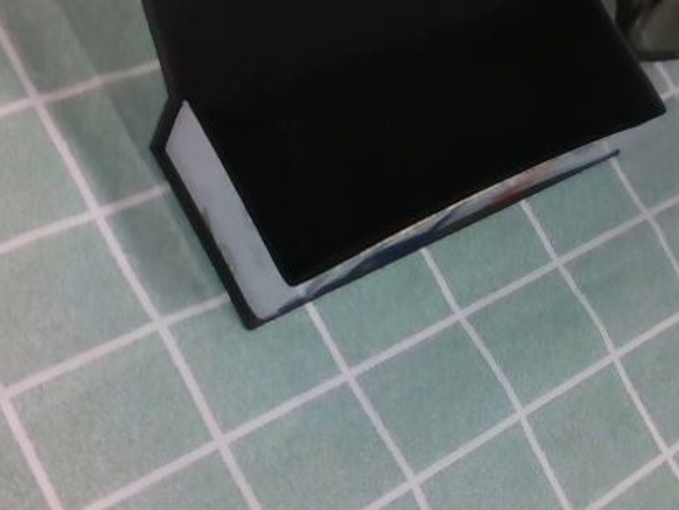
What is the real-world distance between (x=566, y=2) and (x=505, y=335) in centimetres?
11.8

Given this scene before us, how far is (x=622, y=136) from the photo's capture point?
1.246 feet

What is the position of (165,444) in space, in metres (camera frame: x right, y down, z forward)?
(-0.050, 0.054, 0.287)

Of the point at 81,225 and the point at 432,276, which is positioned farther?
the point at 432,276

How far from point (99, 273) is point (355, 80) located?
0.315 feet

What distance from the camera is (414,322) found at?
1.064ft

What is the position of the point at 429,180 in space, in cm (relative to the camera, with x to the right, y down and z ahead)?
(2.8, -2.3, 30.6)

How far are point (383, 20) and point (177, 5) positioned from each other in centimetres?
7.0

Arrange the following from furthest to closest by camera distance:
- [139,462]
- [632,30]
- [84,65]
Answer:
[632,30], [84,65], [139,462]

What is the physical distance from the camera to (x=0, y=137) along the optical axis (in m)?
0.301

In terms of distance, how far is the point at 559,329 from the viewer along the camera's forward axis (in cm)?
34.2

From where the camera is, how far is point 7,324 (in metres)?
0.284

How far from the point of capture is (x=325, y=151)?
0.971 ft

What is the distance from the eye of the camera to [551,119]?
33.1 cm

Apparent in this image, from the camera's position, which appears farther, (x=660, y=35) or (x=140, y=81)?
(x=660, y=35)

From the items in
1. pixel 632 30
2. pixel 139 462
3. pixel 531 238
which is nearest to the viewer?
pixel 139 462

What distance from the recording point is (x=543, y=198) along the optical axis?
359 mm

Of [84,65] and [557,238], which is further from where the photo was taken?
[557,238]

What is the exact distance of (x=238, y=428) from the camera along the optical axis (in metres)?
0.295

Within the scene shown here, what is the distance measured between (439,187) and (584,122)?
0.064m

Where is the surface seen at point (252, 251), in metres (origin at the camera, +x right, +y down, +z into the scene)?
(-0.025, -0.001, 0.287)

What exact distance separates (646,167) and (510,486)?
0.460 ft

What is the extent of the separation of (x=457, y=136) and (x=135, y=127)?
0.330 ft
